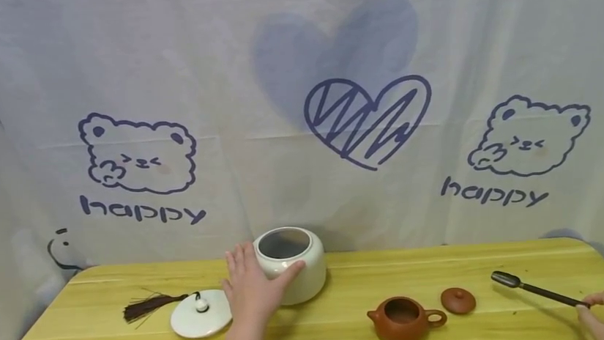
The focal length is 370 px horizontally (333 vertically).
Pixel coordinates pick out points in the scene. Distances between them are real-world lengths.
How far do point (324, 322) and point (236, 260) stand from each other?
0.583 feet

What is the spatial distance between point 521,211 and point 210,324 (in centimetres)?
59.3

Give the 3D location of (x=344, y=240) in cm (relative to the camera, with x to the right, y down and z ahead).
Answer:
(8.2, 15.3, 69.9)

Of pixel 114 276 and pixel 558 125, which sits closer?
pixel 558 125

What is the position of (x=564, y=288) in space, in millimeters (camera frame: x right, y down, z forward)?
(444, 222, 563)

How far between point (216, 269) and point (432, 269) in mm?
405

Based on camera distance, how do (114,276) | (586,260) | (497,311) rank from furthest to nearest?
(114,276) > (586,260) > (497,311)

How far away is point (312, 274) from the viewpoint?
0.573 metres

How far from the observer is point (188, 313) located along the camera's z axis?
586mm

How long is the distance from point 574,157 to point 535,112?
13.2 centimetres

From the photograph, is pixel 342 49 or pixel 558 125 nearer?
pixel 342 49

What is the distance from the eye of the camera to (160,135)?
1.952 ft

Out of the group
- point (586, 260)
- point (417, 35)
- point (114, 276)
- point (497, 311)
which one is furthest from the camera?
point (114, 276)

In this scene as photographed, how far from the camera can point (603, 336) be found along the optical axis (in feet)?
1.300

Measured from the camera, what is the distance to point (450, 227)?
68.3 centimetres

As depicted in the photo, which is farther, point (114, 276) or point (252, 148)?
point (114, 276)

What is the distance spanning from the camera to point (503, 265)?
639 mm

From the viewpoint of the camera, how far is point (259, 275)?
0.528 meters

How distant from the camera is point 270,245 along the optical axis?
0.678 meters

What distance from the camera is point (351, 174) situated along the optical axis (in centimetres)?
61.3

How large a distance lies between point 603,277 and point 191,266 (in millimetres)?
757

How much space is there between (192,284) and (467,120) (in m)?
0.566

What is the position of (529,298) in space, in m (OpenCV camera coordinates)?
(0.374, 0.234, 0.550)
